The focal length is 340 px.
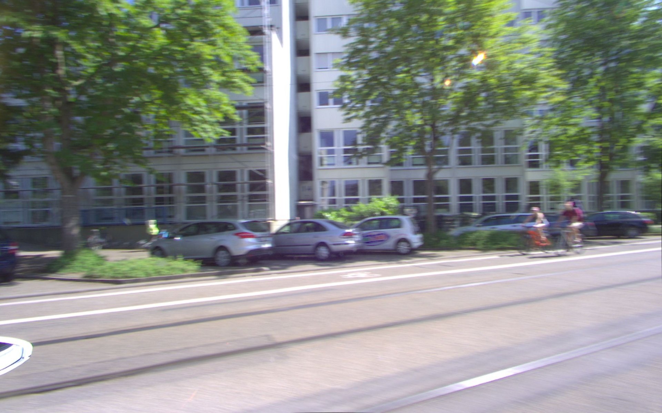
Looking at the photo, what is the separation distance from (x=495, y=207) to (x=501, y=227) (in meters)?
12.5

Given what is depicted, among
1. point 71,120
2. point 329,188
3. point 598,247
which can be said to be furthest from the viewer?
point 329,188

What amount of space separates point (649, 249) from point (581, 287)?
33.3ft

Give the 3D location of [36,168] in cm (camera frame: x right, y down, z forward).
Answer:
(-1738, -254, 1991)

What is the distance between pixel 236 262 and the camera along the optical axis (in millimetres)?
11018

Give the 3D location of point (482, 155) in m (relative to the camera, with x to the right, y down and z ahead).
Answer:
(12.13, -4.45, 27.09)

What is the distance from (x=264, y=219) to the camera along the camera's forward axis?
19.3 metres

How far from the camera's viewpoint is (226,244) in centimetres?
1017

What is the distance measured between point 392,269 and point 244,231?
453cm

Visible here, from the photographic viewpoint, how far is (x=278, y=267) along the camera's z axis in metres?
10.4

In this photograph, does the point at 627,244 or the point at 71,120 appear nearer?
the point at 71,120

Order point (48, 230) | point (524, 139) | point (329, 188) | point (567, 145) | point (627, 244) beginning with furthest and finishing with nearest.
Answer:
point (329, 188) → point (524, 139) → point (567, 145) → point (48, 230) → point (627, 244)

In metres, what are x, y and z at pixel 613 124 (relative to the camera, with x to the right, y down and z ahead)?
(17.44, -5.28, 20.93)

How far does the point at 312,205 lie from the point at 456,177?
11.7 m

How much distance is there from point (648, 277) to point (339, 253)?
768 centimetres

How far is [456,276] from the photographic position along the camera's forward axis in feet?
26.3

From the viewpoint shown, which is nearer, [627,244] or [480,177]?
[627,244]

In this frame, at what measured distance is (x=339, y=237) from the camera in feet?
37.1

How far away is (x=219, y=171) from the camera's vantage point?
1946 cm

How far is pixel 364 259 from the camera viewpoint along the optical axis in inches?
479

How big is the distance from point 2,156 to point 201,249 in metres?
9.14

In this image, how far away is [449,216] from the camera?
88.9ft

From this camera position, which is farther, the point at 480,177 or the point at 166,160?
the point at 480,177
